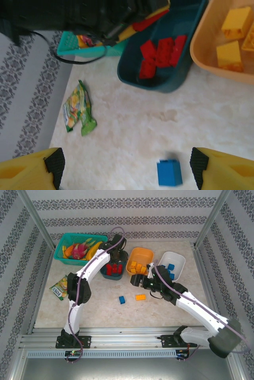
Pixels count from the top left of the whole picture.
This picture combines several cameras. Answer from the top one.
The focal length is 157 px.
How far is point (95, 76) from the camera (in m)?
0.56
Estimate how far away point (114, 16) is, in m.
0.19
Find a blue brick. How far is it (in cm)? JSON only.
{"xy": [169, 173], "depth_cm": 26.7}
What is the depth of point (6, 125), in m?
0.59
